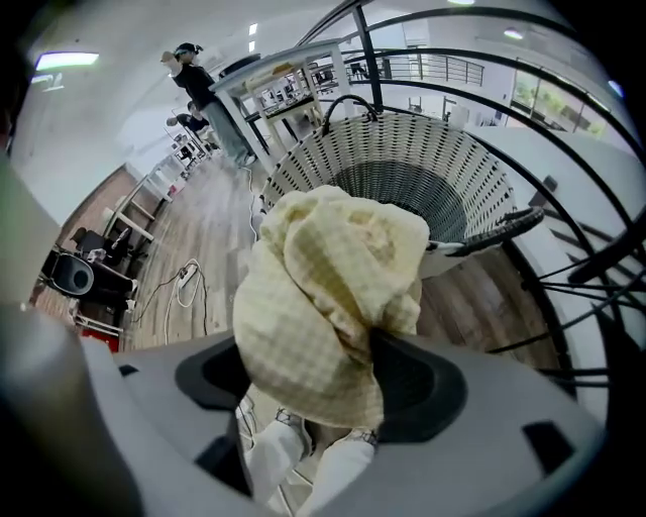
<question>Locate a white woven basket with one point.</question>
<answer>(404,151)</answer>
